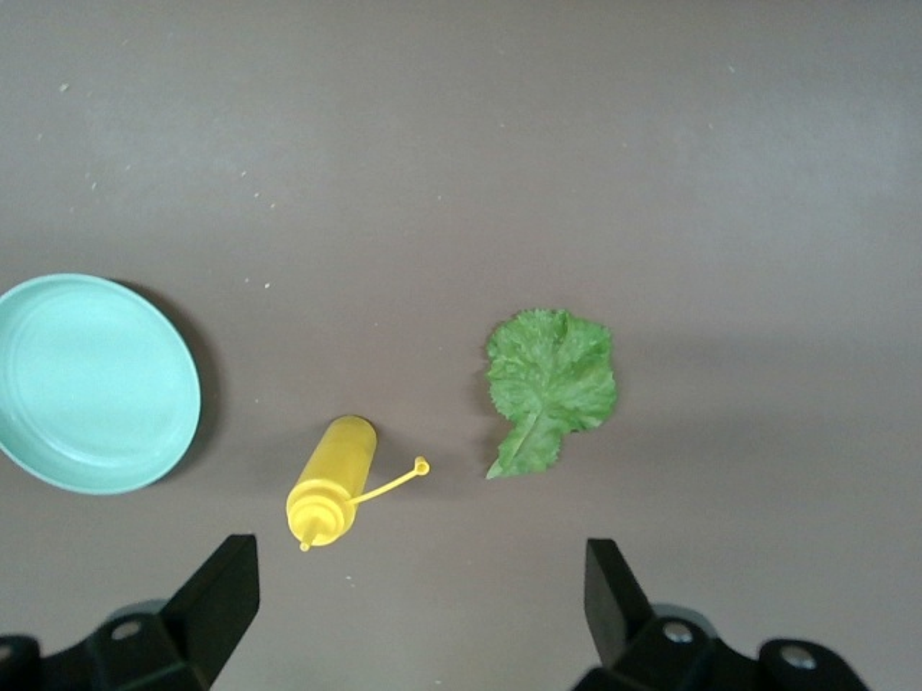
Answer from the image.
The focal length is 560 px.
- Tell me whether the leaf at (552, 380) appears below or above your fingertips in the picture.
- above
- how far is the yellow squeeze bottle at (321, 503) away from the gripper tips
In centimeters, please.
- about 22.9 cm
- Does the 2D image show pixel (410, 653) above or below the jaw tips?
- below
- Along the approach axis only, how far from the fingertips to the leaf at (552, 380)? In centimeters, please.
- about 33.1 cm
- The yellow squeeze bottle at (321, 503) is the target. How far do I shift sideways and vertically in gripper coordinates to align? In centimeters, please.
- left 8.3 cm, down 6.8 cm
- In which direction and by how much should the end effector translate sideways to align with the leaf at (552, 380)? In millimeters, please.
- right 92 mm
